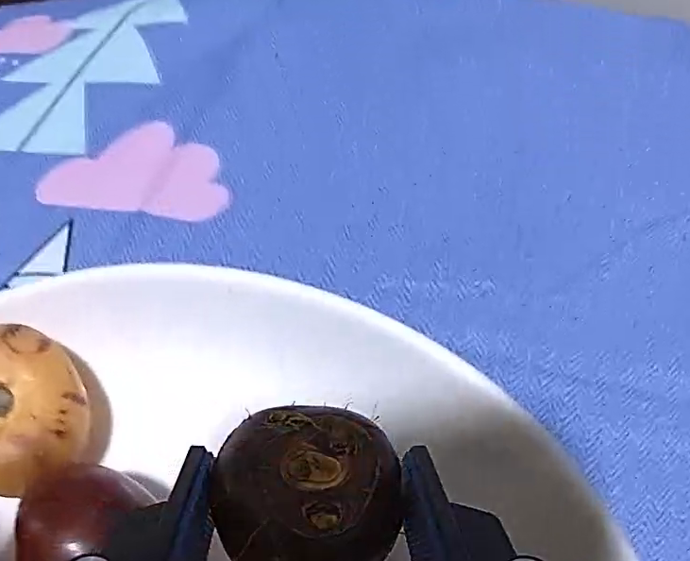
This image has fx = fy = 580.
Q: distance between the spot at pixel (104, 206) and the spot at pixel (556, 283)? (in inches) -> Estimated: 6.6 inches.
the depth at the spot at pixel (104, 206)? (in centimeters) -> Maybe 21.1 centimeters.
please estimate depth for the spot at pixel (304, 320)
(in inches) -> Estimated at 5.6 inches.
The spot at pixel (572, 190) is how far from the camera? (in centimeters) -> Around 20.8 centimeters.
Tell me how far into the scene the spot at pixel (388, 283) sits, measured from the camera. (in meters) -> 0.187 meters.
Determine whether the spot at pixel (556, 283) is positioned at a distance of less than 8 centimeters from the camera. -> no
